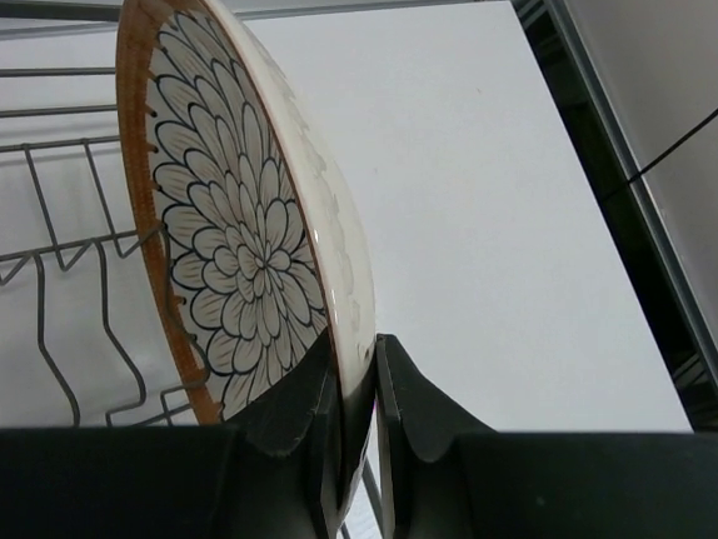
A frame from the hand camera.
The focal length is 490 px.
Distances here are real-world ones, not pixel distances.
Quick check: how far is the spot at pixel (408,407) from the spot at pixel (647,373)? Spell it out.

Fifty-two centimetres.

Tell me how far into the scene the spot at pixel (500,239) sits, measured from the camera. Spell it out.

Forty-six centimetres.

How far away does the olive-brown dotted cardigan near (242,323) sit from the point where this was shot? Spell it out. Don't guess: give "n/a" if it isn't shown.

n/a

